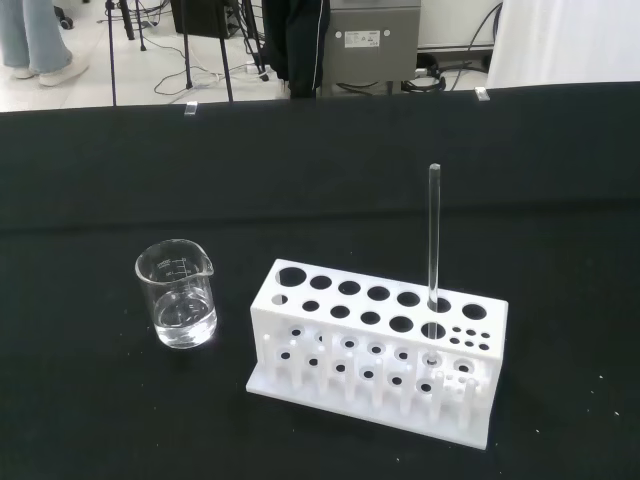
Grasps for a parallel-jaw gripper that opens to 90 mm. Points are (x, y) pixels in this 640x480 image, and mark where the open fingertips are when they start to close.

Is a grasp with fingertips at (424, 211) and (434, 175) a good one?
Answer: No

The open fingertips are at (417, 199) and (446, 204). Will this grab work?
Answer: Yes

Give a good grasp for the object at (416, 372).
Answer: [[398, 195], [461, 189]]

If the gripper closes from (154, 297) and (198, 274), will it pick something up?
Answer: No

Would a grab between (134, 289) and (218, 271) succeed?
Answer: Yes

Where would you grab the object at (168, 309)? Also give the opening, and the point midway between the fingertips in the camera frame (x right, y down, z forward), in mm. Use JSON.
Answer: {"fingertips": [[131, 293], [220, 271]], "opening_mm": 90, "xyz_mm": [-149, 42, 624]}

